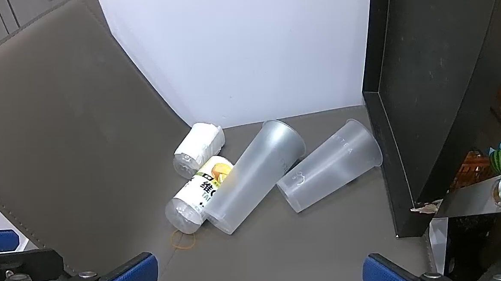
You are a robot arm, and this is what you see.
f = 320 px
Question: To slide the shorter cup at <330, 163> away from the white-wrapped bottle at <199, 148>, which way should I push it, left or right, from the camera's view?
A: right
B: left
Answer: A

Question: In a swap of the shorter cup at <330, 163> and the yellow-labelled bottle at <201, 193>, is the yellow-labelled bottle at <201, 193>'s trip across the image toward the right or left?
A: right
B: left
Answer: A

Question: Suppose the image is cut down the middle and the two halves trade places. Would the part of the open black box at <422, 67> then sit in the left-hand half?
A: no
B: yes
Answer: B

